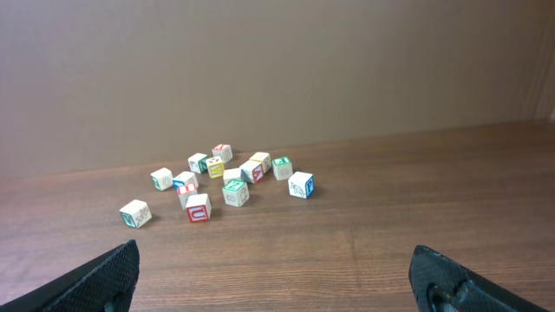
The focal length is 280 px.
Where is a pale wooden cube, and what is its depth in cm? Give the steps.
Pixel: (135, 212)
Endpoints: (124, 221), (147, 207)
Size in the image = √((147 − 124)² + (221 − 207)²) = 27 px
Real size ≈ 4.2 cm
Depth = focal length × real size ÷ size in the image = 280 × 4.2 ÷ 27 = 43.6 cm
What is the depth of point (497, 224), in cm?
34.2
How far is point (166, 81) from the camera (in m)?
0.590
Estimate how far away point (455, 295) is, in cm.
7.2
